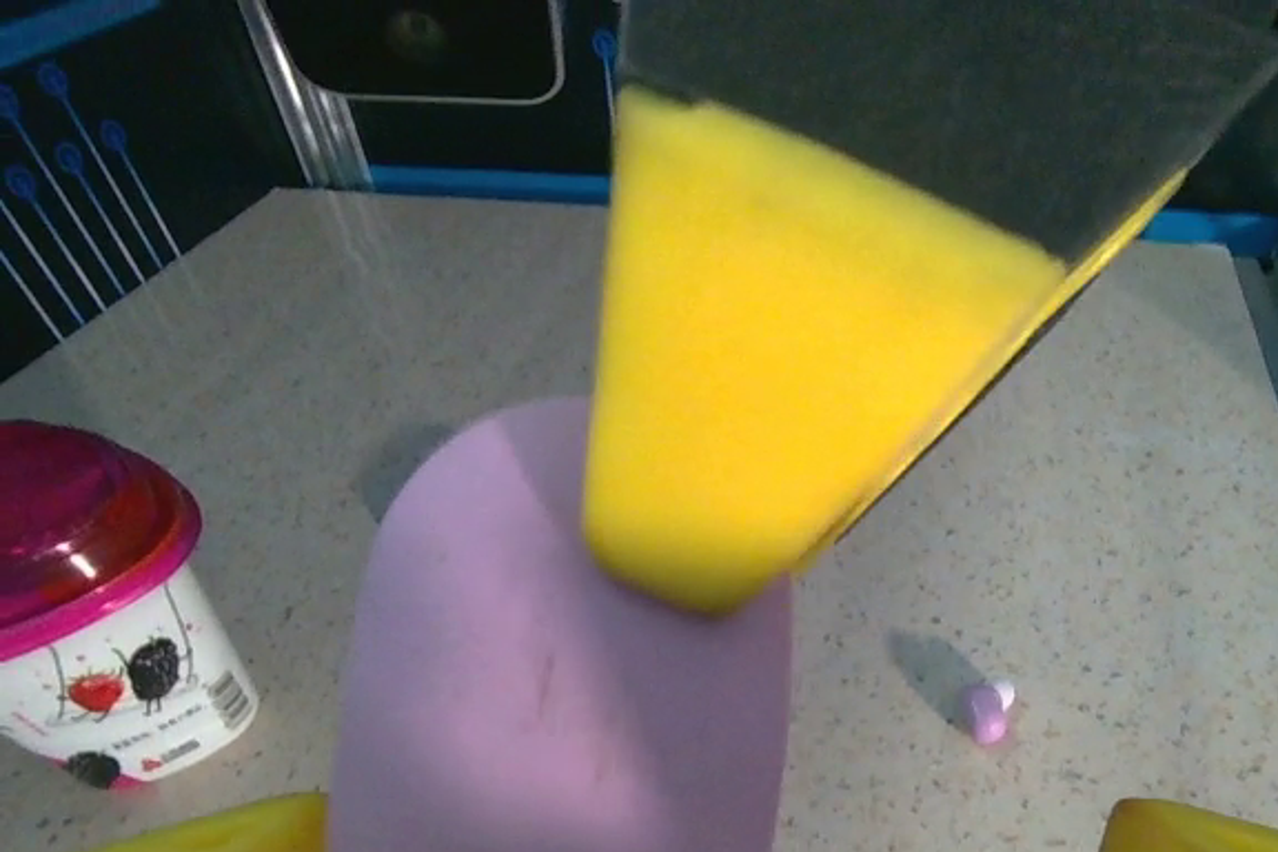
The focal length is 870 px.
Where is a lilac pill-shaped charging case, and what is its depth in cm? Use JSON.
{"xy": [553, 777], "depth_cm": 7.3}
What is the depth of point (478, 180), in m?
0.703
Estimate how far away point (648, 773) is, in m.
0.073
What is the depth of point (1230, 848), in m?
0.077
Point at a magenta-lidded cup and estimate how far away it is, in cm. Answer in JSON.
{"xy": [100, 597], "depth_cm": 24.3}
